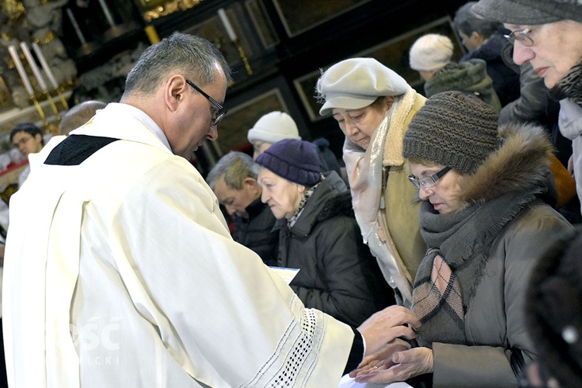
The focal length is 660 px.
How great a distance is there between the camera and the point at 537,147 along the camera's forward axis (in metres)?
2.21

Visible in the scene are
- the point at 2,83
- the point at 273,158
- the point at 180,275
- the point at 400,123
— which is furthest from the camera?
the point at 2,83

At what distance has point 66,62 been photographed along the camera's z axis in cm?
709

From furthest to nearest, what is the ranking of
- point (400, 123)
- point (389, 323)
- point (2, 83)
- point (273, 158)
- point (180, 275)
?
point (2, 83), point (273, 158), point (400, 123), point (389, 323), point (180, 275)

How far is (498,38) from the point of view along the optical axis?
4371 mm

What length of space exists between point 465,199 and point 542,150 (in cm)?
30

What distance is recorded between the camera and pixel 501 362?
2150mm

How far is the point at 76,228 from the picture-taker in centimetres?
205

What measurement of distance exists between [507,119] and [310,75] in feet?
11.2

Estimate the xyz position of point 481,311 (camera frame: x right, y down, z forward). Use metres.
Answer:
(0.65, 0.40, 2.24)

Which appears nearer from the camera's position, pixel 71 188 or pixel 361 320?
pixel 71 188

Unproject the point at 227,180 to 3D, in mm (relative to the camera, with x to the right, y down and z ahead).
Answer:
(-399, -86, 4152)

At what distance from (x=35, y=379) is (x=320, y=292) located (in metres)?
1.54

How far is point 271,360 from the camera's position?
2016 mm

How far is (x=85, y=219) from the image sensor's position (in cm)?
208

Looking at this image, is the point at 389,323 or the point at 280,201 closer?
the point at 389,323

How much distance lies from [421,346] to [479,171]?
27.0 inches

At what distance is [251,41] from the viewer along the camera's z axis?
7039 mm

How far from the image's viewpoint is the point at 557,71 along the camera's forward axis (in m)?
1.93

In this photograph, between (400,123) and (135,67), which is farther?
(400,123)

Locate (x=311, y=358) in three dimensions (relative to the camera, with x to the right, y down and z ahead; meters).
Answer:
(0.07, 0.52, 2.08)

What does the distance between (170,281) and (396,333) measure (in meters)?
0.85

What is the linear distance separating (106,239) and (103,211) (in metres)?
0.09
